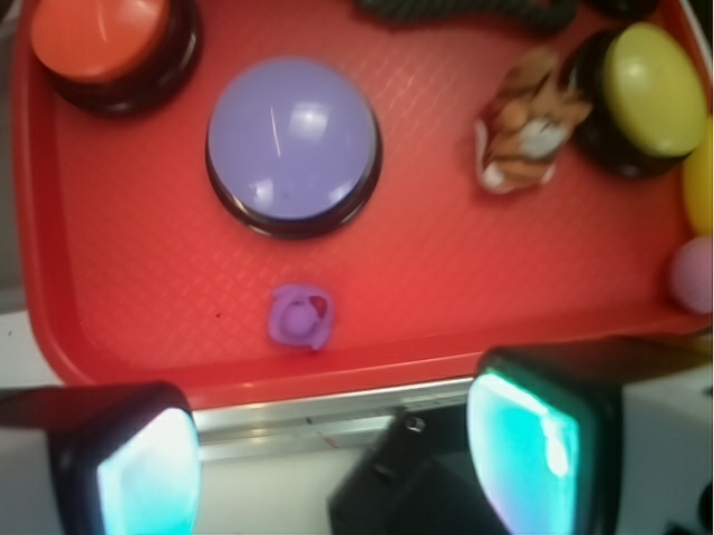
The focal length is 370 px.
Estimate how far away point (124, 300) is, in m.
0.187
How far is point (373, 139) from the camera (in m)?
0.161
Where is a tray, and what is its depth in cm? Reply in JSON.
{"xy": [150, 284], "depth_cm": 18.8}
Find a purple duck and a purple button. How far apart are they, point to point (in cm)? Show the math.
Purple duck: at (301, 318), depth ≈ 17.3 cm
Purple button: at (293, 156), depth ≈ 15.6 cm
Difference across the image ≈ 7.1 cm
Depth difference = 17.3 − 15.6 = 1.7 cm
Straight-line distance = √(difference across the image² + depth difference²) = √(7.1² + 1.7²) = 7.3 cm
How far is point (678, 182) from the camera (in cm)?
19.7
